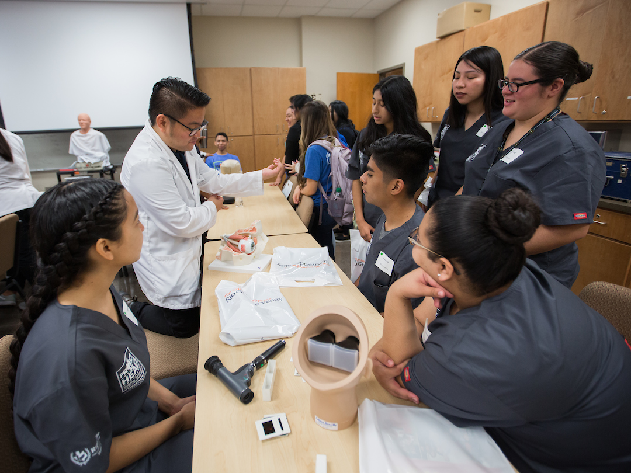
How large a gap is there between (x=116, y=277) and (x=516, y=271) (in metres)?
3.45

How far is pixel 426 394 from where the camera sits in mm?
772

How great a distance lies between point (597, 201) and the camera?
1.21m

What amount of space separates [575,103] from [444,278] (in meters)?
2.82

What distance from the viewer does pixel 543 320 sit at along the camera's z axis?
70 centimetres

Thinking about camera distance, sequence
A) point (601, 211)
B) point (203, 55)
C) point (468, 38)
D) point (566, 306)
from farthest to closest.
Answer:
point (203, 55) → point (468, 38) → point (601, 211) → point (566, 306)

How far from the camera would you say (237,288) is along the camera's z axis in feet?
4.50

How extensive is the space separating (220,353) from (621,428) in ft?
3.19

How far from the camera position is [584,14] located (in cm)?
255

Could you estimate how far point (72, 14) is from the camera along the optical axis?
456cm

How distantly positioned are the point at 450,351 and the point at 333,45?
6.70m

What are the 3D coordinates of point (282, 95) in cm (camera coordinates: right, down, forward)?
(-59, -248, 600)

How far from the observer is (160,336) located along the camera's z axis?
1632 millimetres

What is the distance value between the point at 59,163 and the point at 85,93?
4.53 ft

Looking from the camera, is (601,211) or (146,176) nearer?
(146,176)

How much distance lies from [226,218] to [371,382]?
198 centimetres

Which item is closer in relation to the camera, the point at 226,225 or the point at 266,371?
the point at 266,371

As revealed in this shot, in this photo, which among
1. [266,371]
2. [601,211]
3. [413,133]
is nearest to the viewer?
[266,371]

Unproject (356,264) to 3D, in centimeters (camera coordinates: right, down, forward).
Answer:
(23, 16, 195)

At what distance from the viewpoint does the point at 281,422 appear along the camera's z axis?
0.82 meters

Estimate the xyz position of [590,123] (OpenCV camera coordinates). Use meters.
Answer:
(2.34, -0.96, 2.99)

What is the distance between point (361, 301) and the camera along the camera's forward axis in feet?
4.44

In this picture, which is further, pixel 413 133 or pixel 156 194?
pixel 413 133
